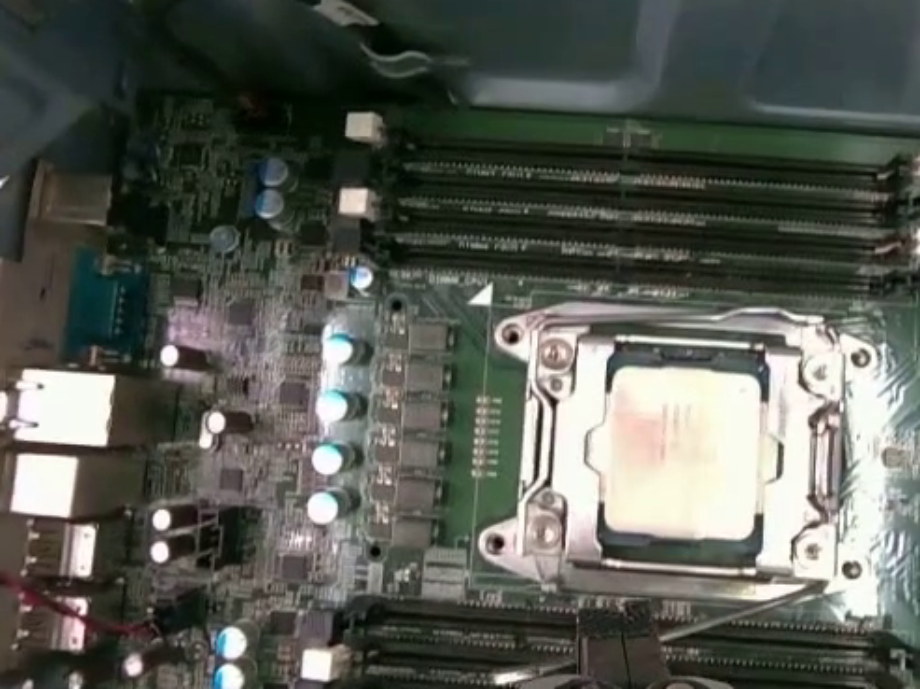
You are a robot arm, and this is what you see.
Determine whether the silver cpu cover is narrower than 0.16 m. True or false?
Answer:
True
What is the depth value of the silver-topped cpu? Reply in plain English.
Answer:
The image puts the silver-topped cpu at a depth of 0.190 m.
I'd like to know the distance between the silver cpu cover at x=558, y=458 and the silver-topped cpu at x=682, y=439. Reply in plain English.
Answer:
A string stretched from the silver cpu cover to the silver-topped cpu would measure 0.032 m.
